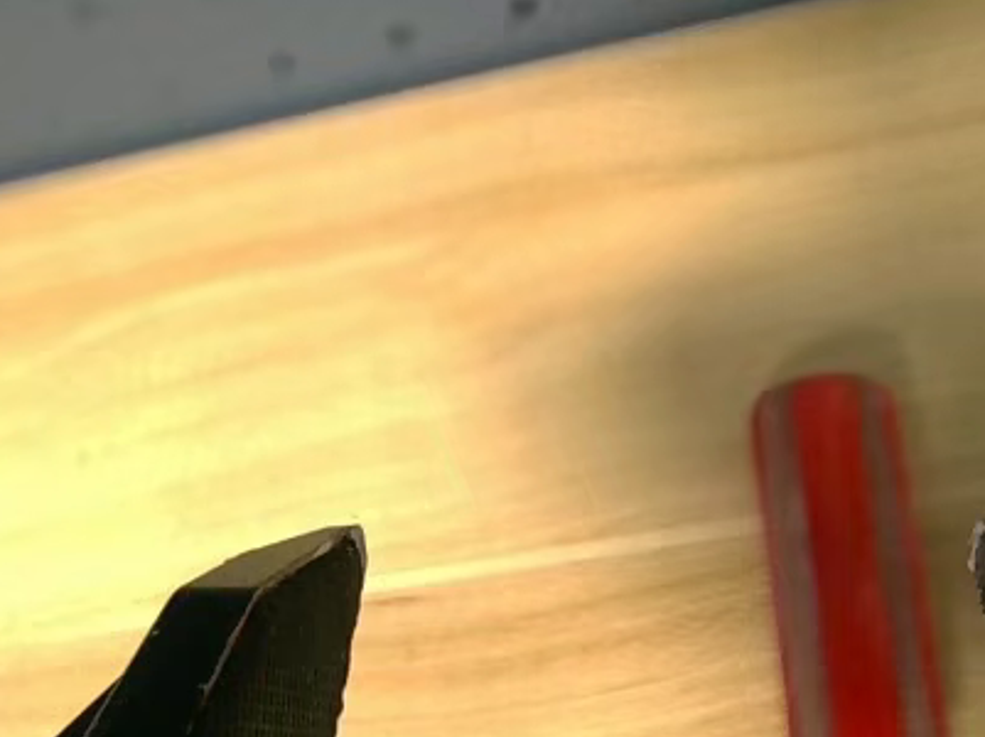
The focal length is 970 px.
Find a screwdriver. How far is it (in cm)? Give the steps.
Position in the image: (863, 689)
Endpoints: (790, 727), (941, 706)
Size in the image = √((941 − 790)² + (727 − 706)²) = 152 px
Real size ≈ 2.5 cm
Depth = focal length × real size ÷ size in the image = 970 × 2.5 ÷ 152 = 16.0 cm
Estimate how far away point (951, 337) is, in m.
0.18
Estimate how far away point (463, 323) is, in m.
0.20
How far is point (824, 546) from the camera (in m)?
0.16
